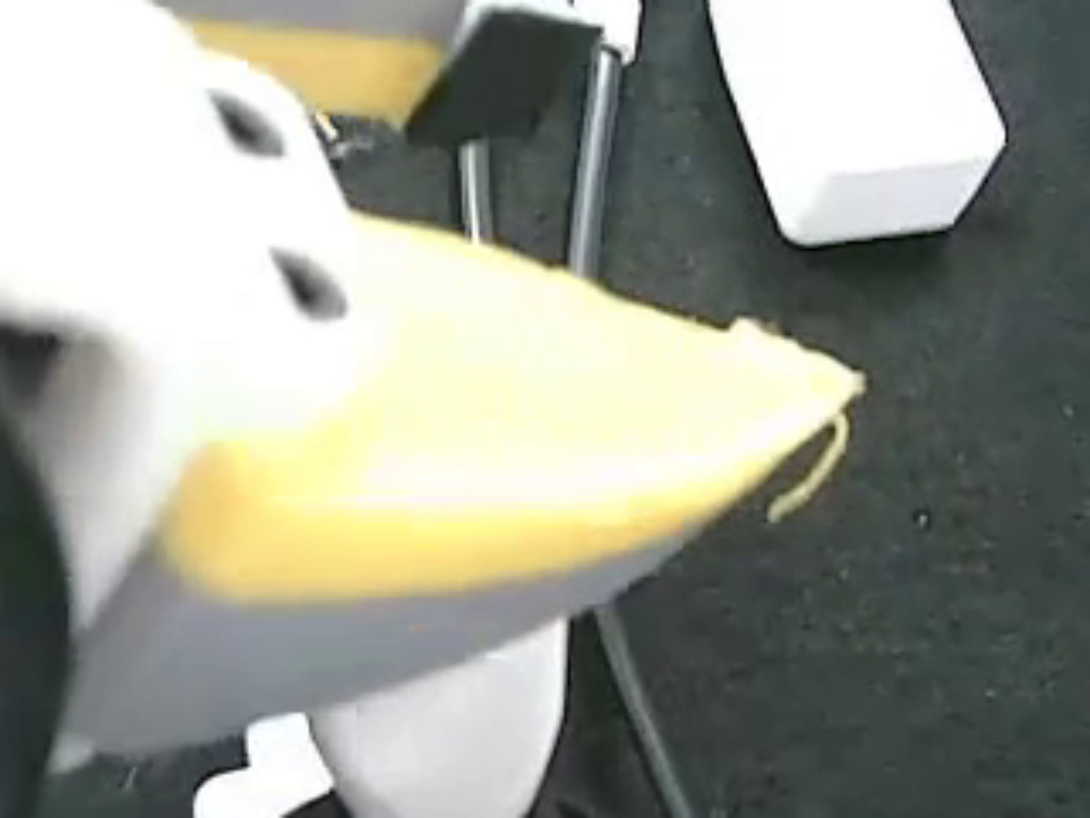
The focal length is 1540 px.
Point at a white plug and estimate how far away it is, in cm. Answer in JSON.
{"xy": [870, 123], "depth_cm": 21.5}
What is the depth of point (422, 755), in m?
0.116
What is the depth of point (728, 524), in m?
0.218
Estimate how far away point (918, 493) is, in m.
0.223
